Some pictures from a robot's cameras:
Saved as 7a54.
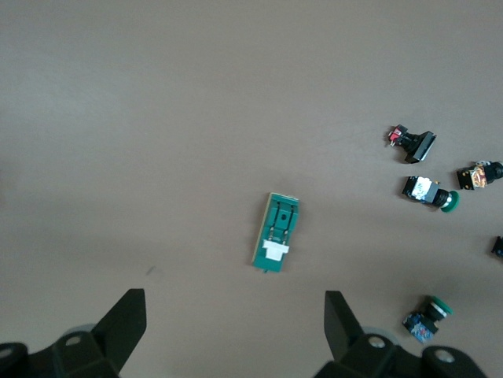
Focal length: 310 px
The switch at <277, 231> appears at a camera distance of 0.47 metres.
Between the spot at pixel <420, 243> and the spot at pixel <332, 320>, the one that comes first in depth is the spot at pixel <332, 320>.
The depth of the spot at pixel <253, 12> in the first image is 0.47 metres.
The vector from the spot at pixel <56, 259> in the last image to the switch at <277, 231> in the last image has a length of 0.35 metres.
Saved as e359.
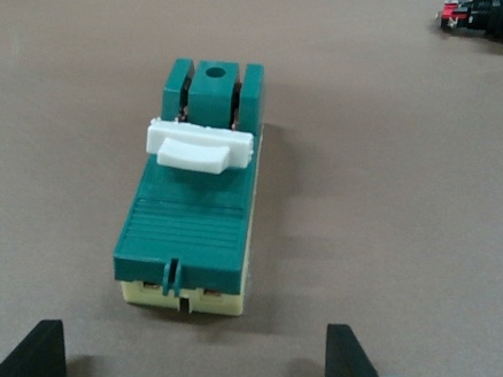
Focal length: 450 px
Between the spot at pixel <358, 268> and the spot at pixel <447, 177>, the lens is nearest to the spot at pixel <358, 268>.
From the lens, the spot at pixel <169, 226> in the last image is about 0.16 metres away.
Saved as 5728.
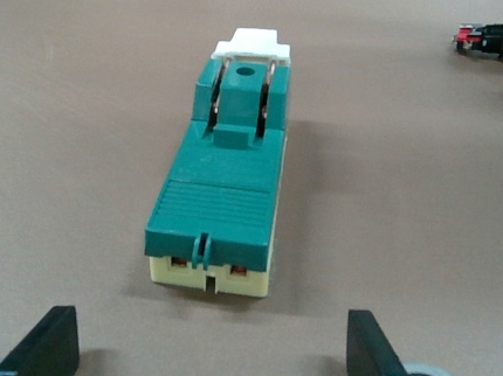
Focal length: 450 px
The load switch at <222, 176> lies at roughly 0.18 metres from the camera.
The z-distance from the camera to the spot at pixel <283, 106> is 0.20 metres.
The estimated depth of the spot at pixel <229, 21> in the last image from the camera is 0.39 metres.
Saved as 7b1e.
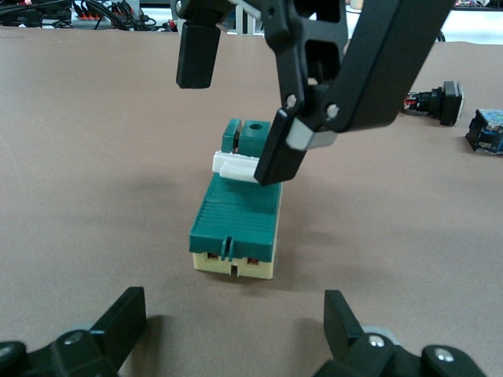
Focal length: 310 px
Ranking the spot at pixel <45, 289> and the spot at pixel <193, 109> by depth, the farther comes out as the spot at pixel <193, 109>.
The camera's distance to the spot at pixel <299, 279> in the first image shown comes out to 0.52 metres.
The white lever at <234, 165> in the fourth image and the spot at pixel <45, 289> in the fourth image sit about 0.12 metres from each other.
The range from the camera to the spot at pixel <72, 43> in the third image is 0.34 metres.
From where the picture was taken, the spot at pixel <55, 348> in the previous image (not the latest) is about 0.13 metres away.
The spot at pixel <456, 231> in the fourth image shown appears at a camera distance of 0.20 metres.
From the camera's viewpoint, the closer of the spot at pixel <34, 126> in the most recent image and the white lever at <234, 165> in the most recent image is the white lever at <234, 165> in the most recent image.
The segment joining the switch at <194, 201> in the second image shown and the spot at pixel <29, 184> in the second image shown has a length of 0.10 metres.
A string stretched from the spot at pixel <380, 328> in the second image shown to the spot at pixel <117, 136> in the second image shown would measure 0.16 metres.
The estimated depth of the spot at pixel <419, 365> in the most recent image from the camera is 0.10 metres.
